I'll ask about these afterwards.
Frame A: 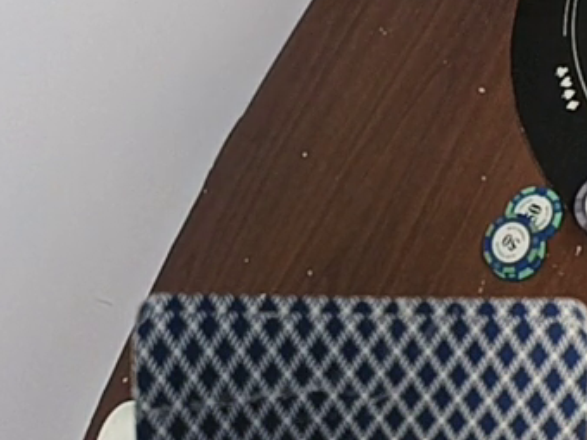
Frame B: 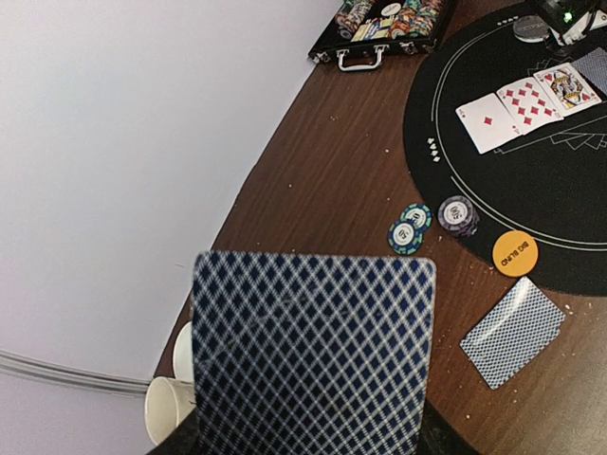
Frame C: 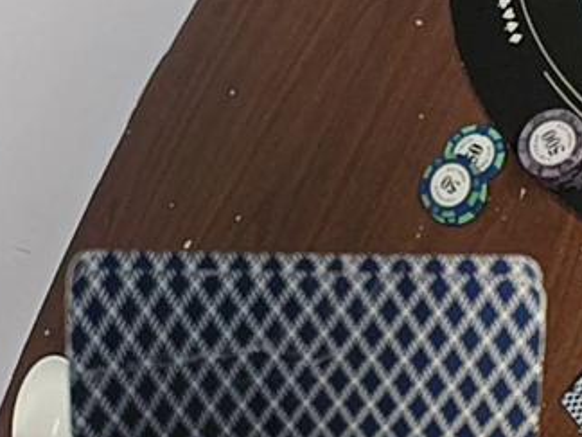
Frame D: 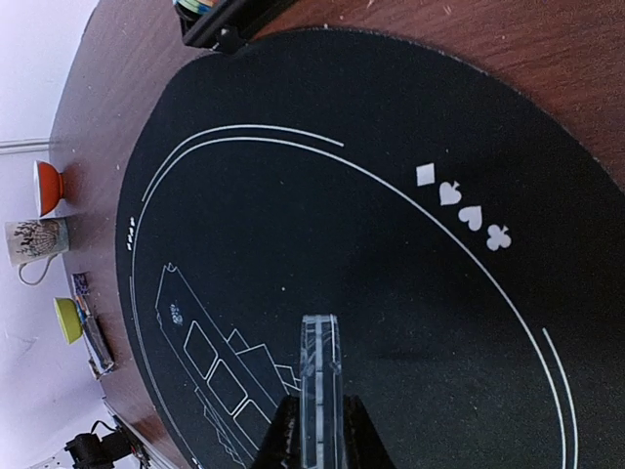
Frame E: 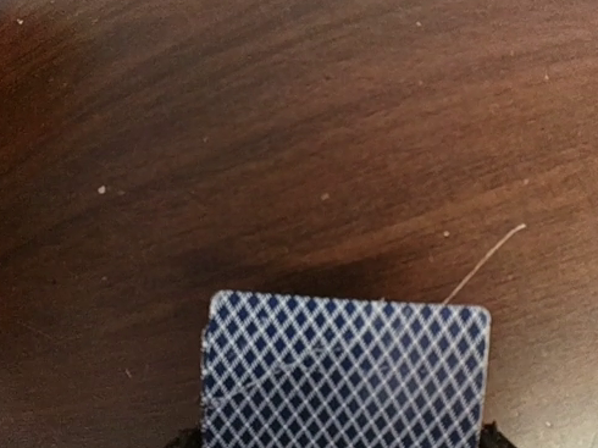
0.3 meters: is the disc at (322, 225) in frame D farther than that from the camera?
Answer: No
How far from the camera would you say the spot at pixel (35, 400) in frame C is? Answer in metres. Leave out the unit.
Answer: 0.480
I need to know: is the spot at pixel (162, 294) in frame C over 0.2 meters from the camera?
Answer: No
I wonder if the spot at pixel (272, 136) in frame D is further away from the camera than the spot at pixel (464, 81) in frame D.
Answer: Yes
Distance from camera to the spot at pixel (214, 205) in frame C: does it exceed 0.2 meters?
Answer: Yes
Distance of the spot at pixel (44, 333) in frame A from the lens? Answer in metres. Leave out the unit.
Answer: 0.588
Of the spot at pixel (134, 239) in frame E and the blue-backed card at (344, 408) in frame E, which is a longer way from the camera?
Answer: spot at pixel (134, 239) in frame E
